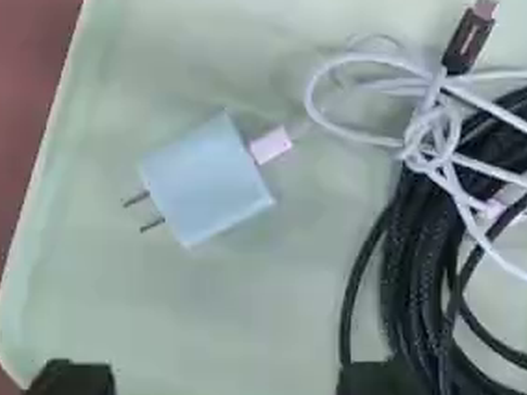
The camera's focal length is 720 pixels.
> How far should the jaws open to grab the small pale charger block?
Width-wise, the small pale charger block comes in at 46 mm.
